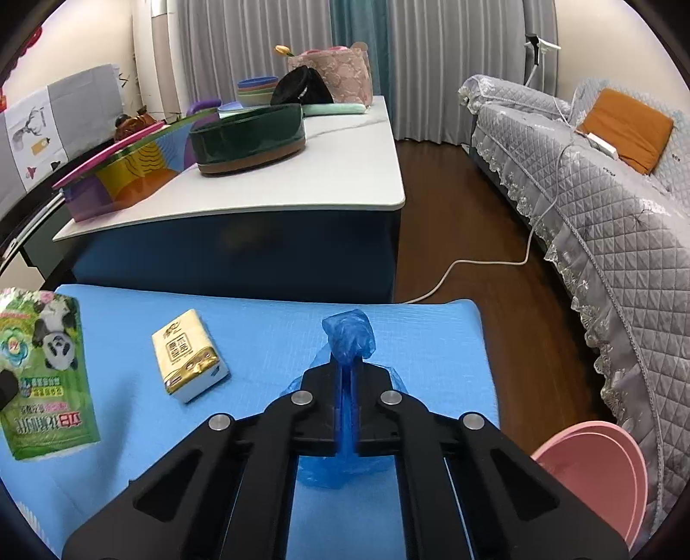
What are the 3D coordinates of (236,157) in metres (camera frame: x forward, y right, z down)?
(0.242, -0.115, -0.133)

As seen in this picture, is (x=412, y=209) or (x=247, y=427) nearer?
(x=247, y=427)

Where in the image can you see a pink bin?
(603, 466)

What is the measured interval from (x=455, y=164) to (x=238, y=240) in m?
1.55

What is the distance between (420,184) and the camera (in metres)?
1.17

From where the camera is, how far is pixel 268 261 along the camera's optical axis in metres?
0.22

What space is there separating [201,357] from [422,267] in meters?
0.67

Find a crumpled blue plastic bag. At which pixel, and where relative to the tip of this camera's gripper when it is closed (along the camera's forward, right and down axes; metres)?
(348, 335), offset (-0.022, 0.000, -0.015)

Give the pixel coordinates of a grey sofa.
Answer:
(603,194)

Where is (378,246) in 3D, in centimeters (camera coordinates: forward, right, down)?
(20.2, 2.6, -2.8)

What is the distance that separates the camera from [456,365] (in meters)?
0.19

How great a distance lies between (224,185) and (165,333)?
0.15 m

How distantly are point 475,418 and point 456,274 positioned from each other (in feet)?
2.33

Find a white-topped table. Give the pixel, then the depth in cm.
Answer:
[345, 172], 22.7 cm

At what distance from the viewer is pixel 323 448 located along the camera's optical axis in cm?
6.6

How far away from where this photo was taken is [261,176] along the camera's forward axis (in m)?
0.23

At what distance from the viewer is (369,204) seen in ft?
0.59

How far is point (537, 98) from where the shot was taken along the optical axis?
0.92 metres

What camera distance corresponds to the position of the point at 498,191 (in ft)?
3.61

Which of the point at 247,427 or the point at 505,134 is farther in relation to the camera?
the point at 505,134

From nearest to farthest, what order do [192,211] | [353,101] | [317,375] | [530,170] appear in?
[317,375] < [192,211] < [353,101] < [530,170]

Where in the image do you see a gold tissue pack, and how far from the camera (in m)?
[185, 352], 0.180 m
